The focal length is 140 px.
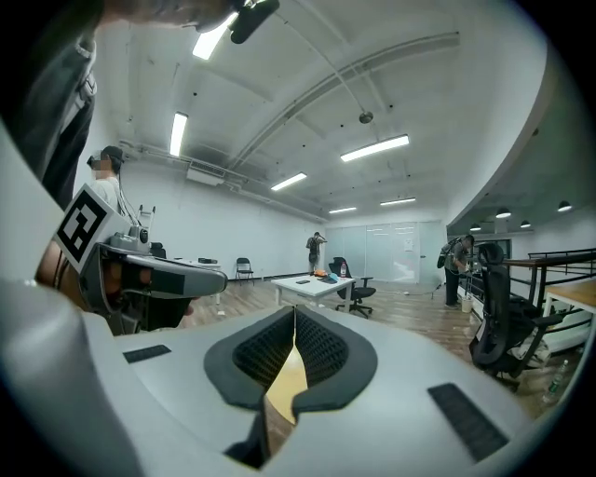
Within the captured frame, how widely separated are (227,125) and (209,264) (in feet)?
9.030

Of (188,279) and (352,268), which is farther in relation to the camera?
(352,268)

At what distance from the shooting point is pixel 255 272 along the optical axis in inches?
185.23

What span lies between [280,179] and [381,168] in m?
3.379

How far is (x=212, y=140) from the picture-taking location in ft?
8.512

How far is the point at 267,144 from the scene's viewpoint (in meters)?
3.149

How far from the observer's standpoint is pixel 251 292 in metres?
3.385

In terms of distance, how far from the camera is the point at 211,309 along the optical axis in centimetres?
208.2

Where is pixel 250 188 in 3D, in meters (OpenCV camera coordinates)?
(-1.533, -1.595, 4.463)

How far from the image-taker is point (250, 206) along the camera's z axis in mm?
4699

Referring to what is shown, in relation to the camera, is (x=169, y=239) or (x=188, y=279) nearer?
(x=188, y=279)

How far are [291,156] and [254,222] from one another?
2.472 meters

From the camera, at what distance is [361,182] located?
4.669m

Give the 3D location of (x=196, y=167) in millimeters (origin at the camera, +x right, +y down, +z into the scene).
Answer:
(-2430, -1701, 2853)

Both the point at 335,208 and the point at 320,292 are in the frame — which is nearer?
the point at 320,292

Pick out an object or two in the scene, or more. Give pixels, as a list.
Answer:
- yellow table (285, 384)

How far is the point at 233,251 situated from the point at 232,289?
4.125 feet

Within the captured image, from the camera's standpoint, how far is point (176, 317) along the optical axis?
121 millimetres
